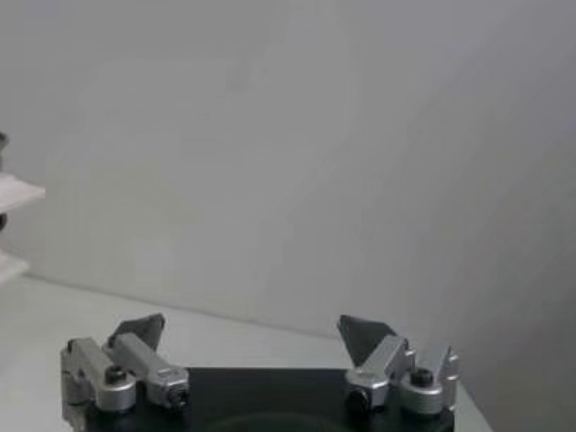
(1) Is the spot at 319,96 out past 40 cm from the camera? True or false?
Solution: true
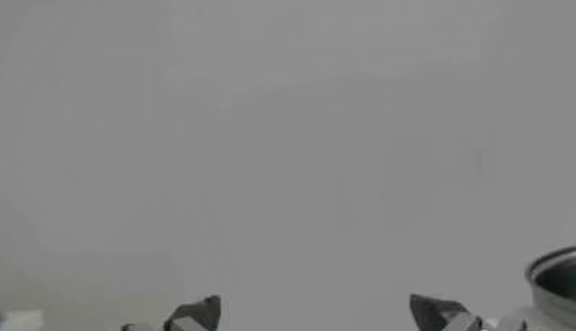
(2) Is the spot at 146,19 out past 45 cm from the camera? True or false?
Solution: true
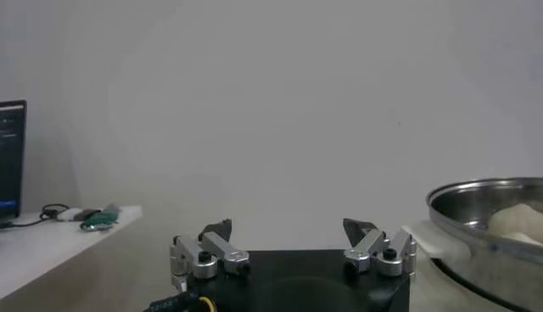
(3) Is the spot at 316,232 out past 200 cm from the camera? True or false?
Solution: false
